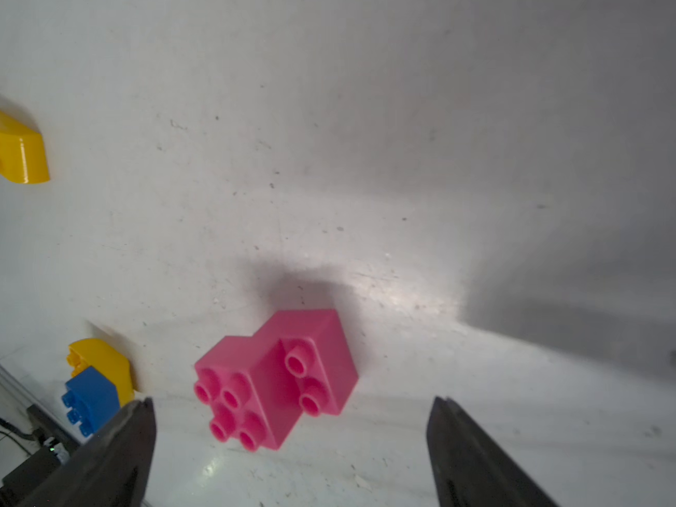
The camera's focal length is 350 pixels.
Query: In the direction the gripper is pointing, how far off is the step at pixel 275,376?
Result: 3 centimeters from the fingertips.
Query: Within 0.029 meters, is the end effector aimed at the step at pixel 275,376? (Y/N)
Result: Y.
